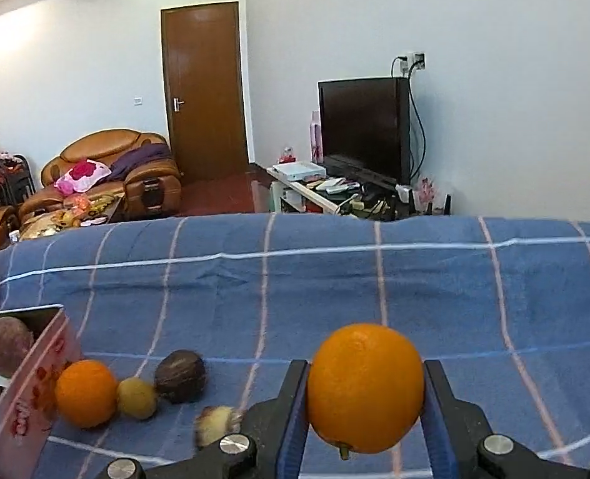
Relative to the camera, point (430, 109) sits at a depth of 145.0 centimeters.
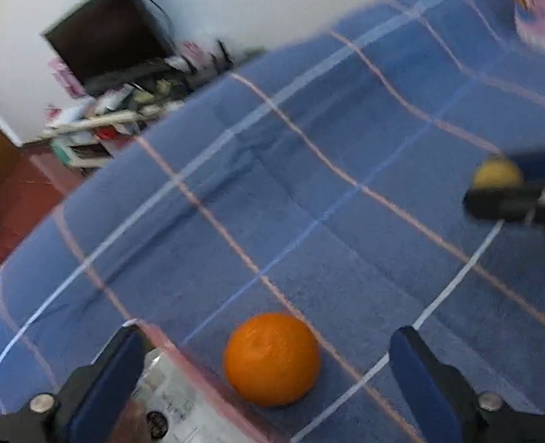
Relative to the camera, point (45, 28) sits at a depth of 155.2 centimeters.
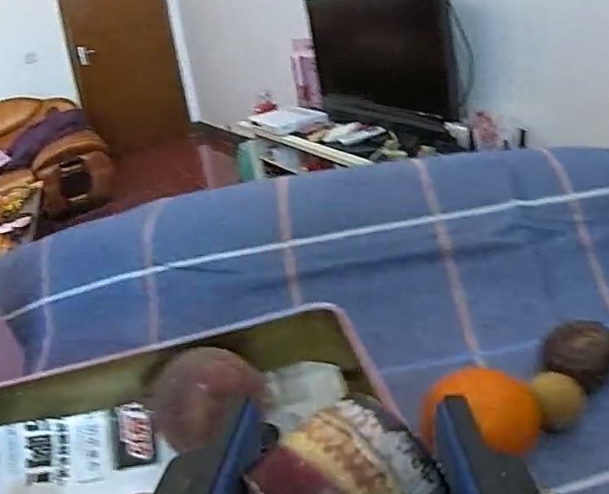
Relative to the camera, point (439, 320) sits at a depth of 27.2 centimeters.
